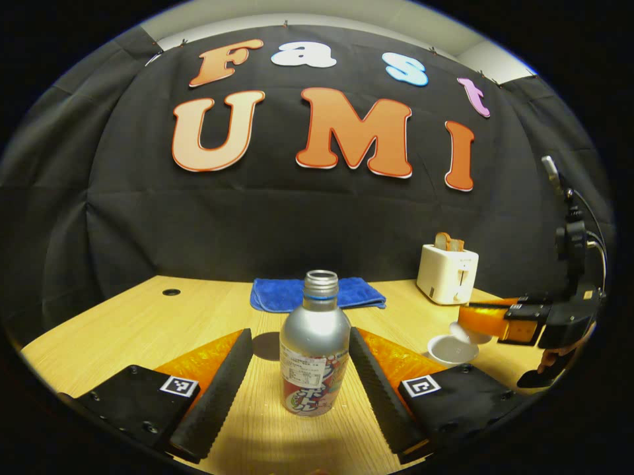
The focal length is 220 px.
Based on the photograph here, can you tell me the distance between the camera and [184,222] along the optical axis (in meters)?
0.59

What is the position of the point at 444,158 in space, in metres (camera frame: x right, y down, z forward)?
(0.489, -0.336, 0.641)

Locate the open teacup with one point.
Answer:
(453, 348)

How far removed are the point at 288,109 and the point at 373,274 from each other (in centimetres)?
70.0

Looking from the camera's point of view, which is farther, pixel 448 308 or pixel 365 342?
pixel 448 308

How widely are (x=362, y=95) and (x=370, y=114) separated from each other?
0.10 meters

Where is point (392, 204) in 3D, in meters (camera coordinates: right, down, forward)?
(0.255, -0.127, 0.670)

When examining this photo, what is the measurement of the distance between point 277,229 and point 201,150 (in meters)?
0.39

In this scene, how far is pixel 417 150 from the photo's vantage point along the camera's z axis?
62.6 centimetres

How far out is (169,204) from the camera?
56.1 cm

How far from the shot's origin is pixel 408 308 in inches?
20.80

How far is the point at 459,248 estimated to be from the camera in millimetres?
595

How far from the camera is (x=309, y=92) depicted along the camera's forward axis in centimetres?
54.1

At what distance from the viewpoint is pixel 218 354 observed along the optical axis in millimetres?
101

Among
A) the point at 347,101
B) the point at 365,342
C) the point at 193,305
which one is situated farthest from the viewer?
the point at 347,101

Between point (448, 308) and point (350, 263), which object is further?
point (350, 263)

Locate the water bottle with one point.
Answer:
(314,356)

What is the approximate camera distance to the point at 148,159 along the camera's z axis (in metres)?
0.51

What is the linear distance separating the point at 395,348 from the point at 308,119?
2.260 feet
